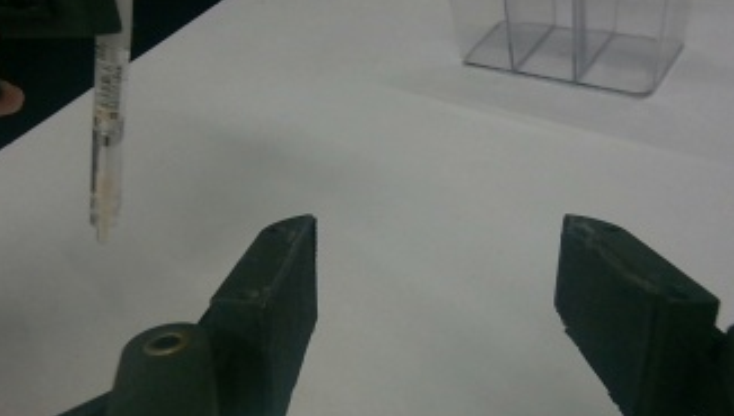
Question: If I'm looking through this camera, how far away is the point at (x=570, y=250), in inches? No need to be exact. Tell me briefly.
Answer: Looking through the camera, the point at (x=570, y=250) is about 4 inches away.

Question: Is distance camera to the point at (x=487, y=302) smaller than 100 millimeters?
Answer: no

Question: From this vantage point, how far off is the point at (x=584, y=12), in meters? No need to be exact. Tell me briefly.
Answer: In camera coordinates, the point at (x=584, y=12) has a depth of 0.25 meters.

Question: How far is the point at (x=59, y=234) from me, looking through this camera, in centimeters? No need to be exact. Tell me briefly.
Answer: The z-distance from the camera to the point at (x=59, y=234) is 35 centimeters.

